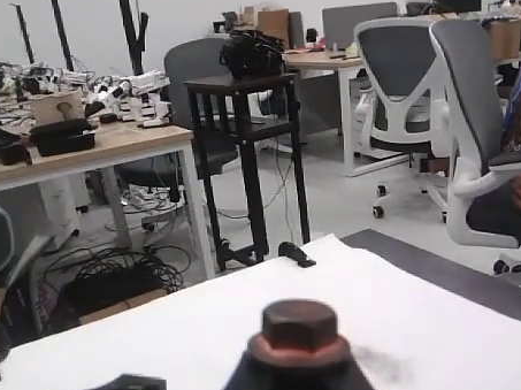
<question>Guess how far the box at (506, 32) is from the lens. Measure in centimetres.</question>
<answer>311cm</answer>
<question>camera to the bolt at (293, 323) distance pls
Measure in centimetres.</question>
<answer>11cm</answer>
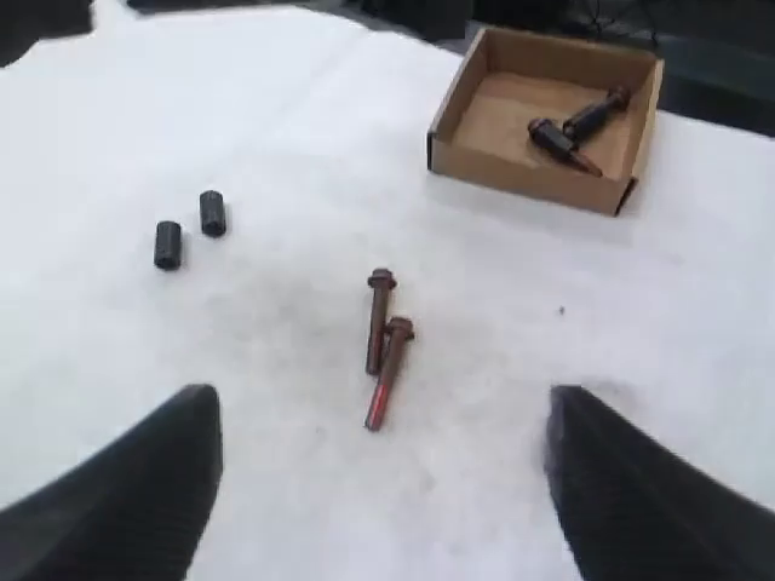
<question>Guess how far the rusty red bolt at (400, 327) is from the lens. Measure in centimetres.</question>
<answer>38cm</answer>
<question>camera to the box distance pls
Measure in centimetres.</question>
<answer>55cm</answer>
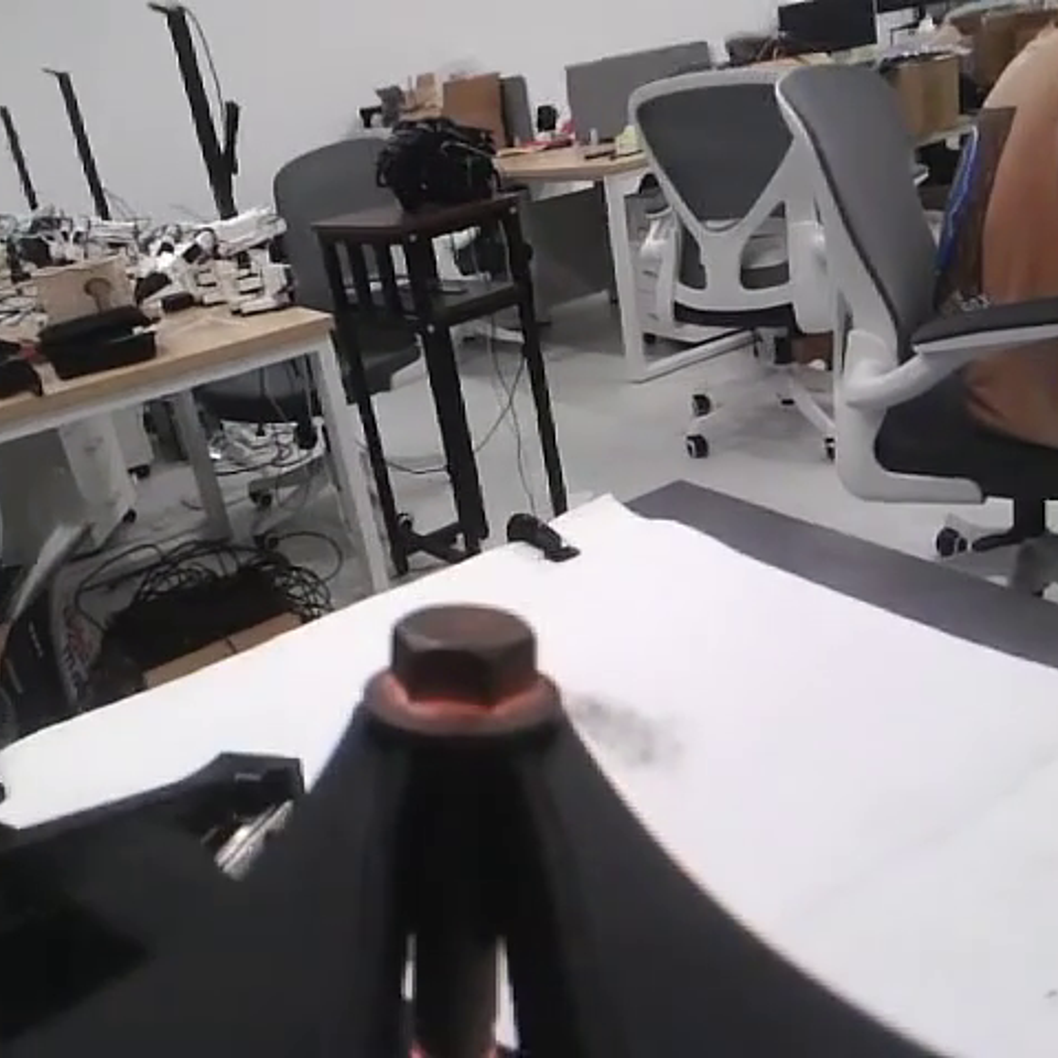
<question>Guess how far the bolt at (452, 651) is from the lens. Measure in centimetres.</question>
<answer>11cm</answer>
